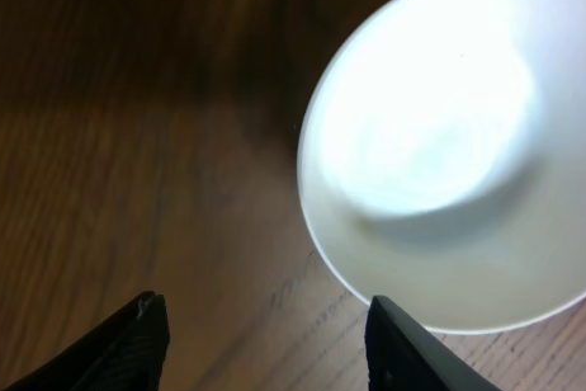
What is the remaining forward travel for the fingers to reach the white bowl located at x=481, y=225? In cm, please.
7.8 centimeters

I need to center on the white bowl located at x=481, y=225. Shift left or right?
right

